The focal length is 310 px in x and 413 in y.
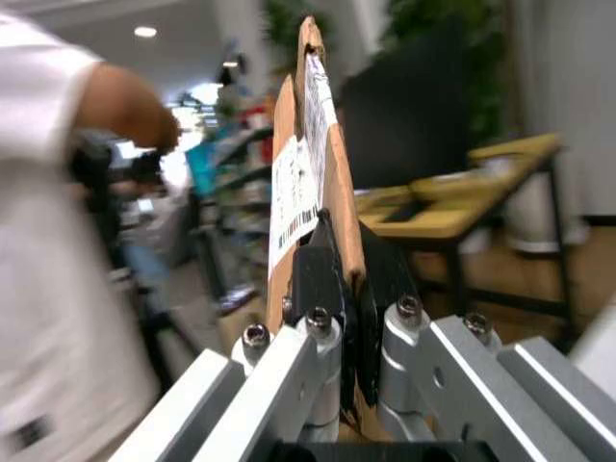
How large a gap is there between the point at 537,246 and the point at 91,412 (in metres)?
2.476

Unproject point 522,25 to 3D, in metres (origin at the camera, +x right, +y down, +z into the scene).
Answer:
(1.415, -1.011, 2.003)

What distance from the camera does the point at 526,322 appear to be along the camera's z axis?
1645 millimetres

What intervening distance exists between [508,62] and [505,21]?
183 mm

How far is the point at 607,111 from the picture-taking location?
1.889 metres

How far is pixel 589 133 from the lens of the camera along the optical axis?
6.530 feet

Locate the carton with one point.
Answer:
(308, 164)

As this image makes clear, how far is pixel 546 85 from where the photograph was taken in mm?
2085

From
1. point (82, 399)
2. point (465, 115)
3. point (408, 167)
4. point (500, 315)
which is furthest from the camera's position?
point (500, 315)

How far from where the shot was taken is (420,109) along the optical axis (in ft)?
3.549

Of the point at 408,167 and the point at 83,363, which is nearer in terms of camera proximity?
the point at 83,363

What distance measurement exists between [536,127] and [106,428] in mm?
2757

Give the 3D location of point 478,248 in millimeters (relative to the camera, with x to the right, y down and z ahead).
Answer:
(1369, 97, 2434)

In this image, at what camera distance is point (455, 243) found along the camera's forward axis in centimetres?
95.7

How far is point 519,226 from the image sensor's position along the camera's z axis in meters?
2.140

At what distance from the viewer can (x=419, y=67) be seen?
105.4 cm

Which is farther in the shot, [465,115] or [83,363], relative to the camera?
[465,115]

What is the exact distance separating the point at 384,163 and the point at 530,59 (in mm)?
1585
